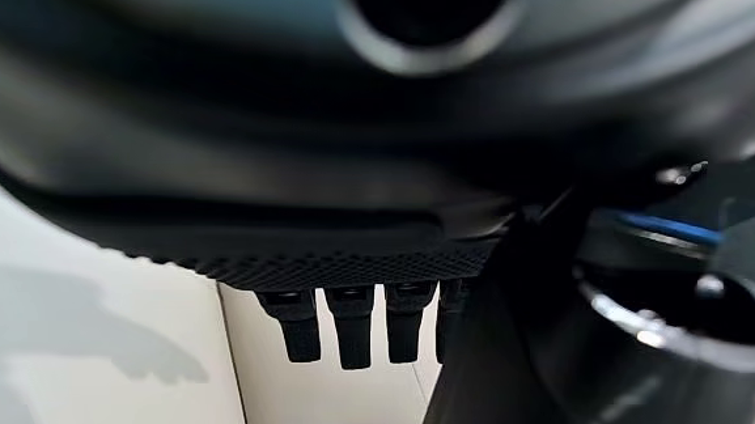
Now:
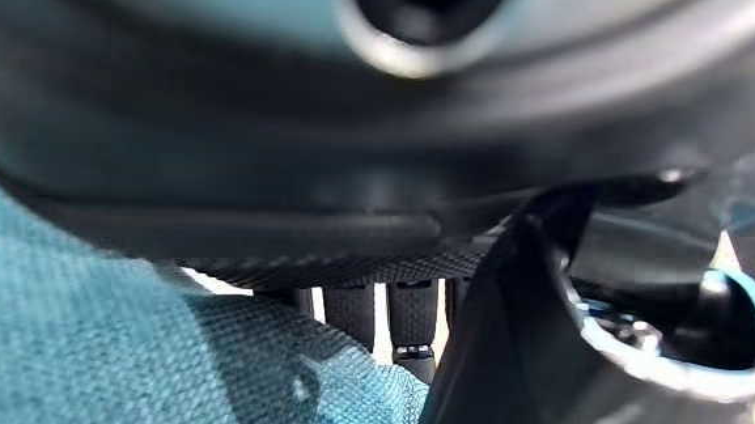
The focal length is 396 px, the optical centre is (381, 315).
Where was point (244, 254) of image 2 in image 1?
on the gripper
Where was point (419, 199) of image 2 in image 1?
on the gripper
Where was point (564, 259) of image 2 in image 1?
moved
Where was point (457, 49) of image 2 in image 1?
moved
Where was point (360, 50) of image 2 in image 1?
moved
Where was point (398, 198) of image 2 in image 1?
on the gripper
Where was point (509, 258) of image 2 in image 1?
on the gripper
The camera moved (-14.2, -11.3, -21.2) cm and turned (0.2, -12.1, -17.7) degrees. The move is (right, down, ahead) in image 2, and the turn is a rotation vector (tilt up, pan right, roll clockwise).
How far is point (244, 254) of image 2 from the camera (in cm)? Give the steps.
Same point in image 1: it moves with the camera, so can't triangulate
Depth by eye ≈ 7.5 cm
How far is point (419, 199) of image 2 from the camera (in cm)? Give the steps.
Same point in image 1: it moves with the camera, so can't triangulate
Depth by eye ≈ 6.1 cm
